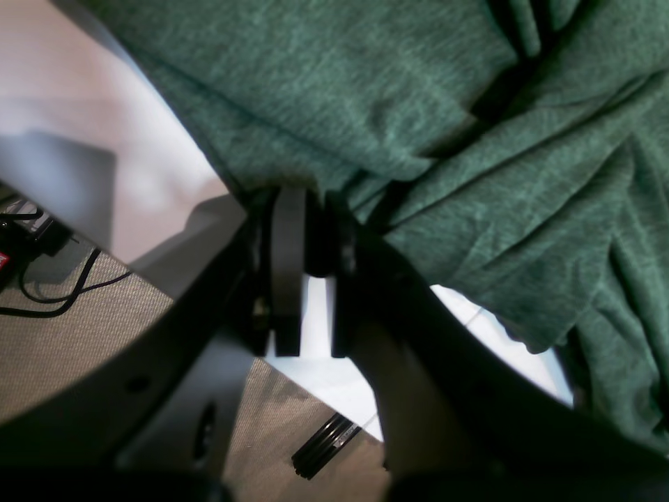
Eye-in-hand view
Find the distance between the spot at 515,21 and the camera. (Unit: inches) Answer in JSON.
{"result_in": 4.8}
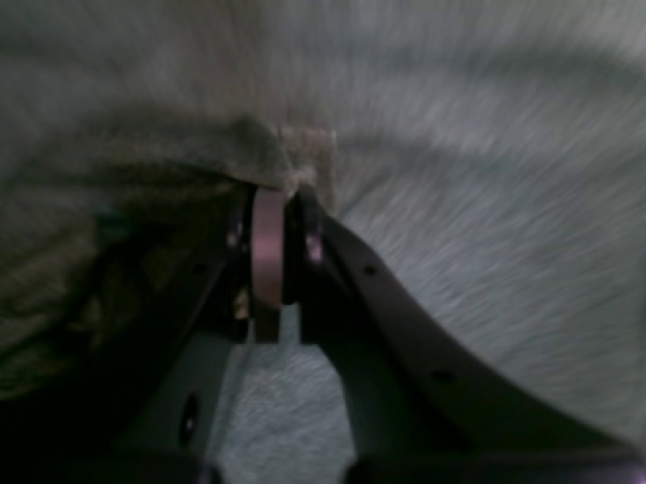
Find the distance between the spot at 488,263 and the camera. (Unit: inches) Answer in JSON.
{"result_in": 7.8}
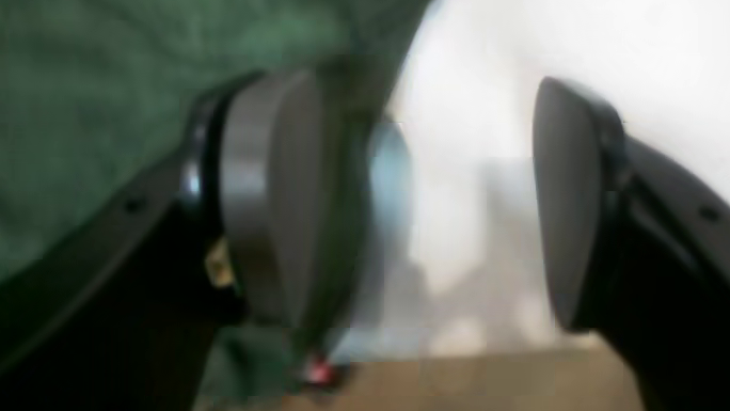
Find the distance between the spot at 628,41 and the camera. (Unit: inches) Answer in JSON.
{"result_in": 6.0}
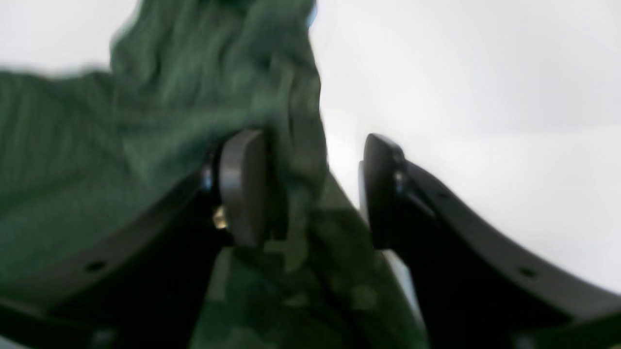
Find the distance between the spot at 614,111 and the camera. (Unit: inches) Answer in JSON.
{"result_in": 6.2}
